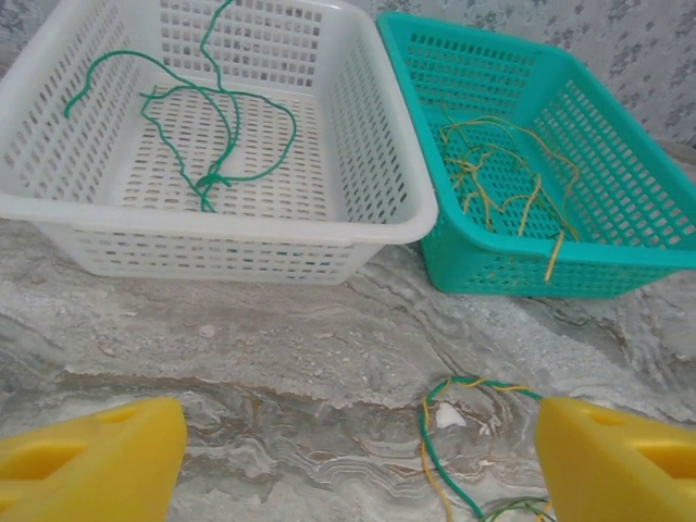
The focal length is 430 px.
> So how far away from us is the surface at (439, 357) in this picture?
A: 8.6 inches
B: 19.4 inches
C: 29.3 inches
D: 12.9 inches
D
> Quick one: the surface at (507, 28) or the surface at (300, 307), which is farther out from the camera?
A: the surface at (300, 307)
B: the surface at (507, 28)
B
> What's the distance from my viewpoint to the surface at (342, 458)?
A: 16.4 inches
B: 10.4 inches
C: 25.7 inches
B
